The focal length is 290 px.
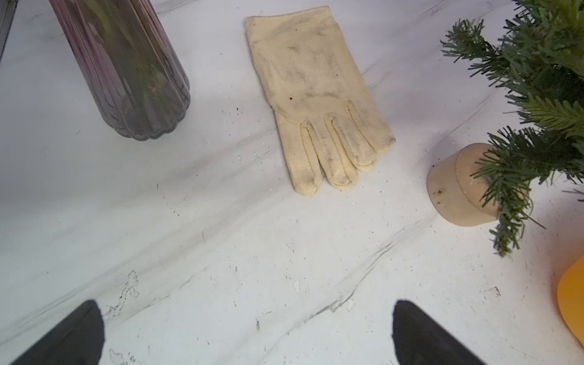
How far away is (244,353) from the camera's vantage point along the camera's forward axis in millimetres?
284

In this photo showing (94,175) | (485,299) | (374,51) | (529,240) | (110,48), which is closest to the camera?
(110,48)

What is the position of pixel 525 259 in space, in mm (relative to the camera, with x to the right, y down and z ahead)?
(254, 76, 372)

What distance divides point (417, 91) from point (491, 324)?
26.3 cm

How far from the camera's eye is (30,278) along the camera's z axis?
0.849 ft

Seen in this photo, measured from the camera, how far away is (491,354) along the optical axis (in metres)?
0.333

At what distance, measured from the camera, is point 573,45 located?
0.168 m

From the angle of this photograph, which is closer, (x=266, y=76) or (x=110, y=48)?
(x=110, y=48)

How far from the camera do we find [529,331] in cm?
34.9

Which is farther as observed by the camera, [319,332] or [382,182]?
[382,182]

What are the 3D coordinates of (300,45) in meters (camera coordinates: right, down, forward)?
(0.010, -0.180, 0.395)

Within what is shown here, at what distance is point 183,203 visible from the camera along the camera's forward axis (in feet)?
1.012

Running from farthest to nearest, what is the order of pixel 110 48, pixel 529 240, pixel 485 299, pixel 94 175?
pixel 529 240 > pixel 485 299 > pixel 94 175 > pixel 110 48

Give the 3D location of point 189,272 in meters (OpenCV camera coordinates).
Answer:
(-0.106, 0.084, 0.292)

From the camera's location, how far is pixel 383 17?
0.445m

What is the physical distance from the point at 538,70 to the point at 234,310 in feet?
0.962

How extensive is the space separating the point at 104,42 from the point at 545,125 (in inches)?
12.40

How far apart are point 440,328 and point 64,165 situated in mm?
361

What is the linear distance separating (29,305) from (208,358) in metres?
0.175

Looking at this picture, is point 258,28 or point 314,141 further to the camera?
point 258,28

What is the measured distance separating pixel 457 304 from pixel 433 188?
114 mm

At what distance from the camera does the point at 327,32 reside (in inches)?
16.07

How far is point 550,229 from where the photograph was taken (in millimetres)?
391
